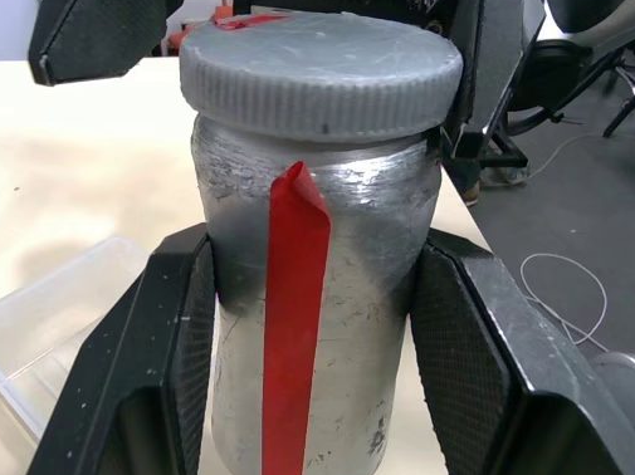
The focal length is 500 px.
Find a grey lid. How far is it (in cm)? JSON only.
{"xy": [304, 76], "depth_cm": 6.6}
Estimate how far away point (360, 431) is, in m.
0.095
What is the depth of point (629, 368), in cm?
36.2
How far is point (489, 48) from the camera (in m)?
0.076
